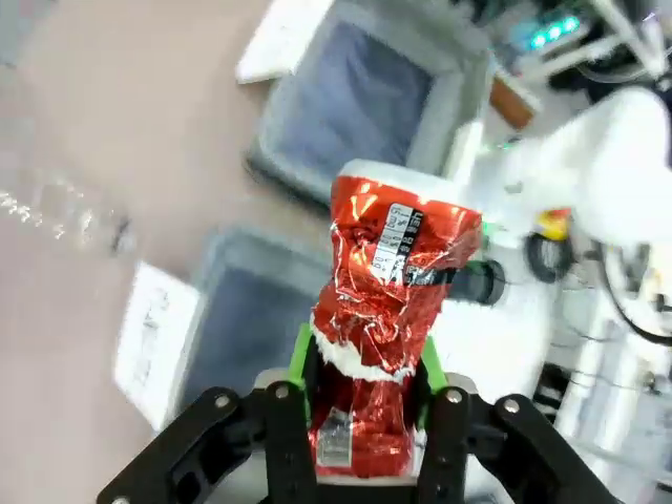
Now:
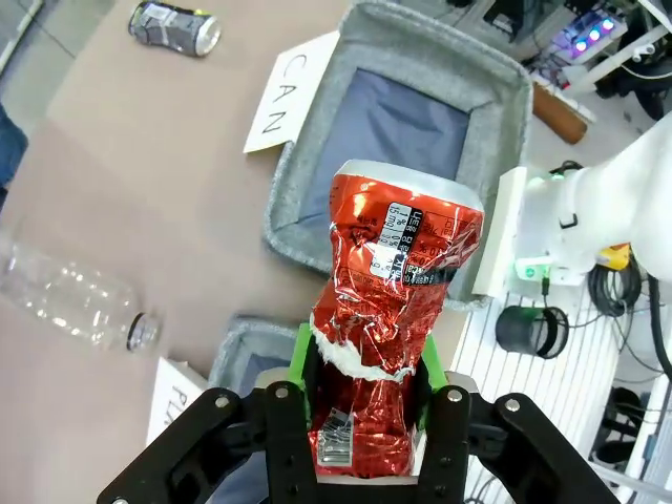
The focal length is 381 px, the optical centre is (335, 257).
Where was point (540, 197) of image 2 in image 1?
[489, 162]
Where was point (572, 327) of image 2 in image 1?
[508, 283]
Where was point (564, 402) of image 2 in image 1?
[497, 353]
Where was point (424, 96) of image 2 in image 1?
[397, 55]
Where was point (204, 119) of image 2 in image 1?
[199, 49]
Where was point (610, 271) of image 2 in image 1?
[545, 240]
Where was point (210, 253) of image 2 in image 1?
[194, 169]
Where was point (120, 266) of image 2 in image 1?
[105, 176]
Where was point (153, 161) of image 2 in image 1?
[148, 81]
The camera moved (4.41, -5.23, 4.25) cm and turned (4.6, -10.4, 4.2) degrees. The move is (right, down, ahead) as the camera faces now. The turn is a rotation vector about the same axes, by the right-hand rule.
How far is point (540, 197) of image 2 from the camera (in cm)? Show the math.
Same point in image 1: (489, 162)
Lens distortion: too large to triangulate
Depth: about 51.5 cm
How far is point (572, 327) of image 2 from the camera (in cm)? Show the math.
Same point in image 1: (508, 283)
Lens distortion: too large to triangulate
Depth: about 62.7 cm
